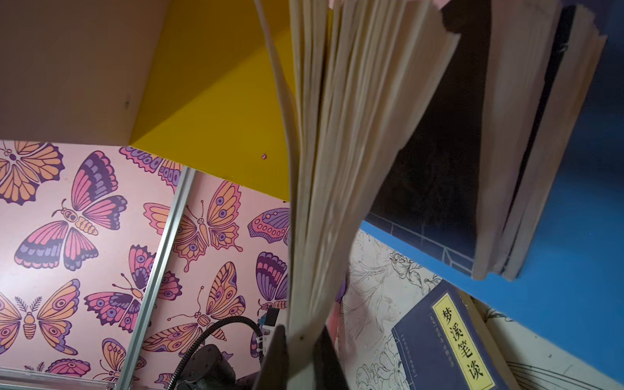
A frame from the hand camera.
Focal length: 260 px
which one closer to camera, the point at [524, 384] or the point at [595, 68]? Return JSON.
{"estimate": "point at [595, 68]"}
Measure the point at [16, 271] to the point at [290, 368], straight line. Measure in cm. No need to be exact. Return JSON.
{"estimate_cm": 88}
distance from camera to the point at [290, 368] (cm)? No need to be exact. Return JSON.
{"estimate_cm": 8}
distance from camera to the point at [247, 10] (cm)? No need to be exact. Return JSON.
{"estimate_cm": 26}
